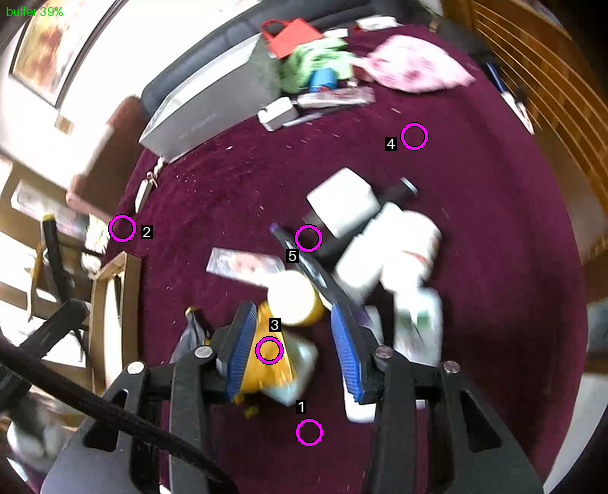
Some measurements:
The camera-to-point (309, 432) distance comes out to 16 cm.
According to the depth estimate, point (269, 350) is 17 cm from the camera.
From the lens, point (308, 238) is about 23 cm away.
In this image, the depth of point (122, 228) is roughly 47 cm.
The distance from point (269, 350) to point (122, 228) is 52 cm.
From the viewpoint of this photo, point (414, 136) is 21 cm away.
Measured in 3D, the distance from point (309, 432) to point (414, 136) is 31 cm.
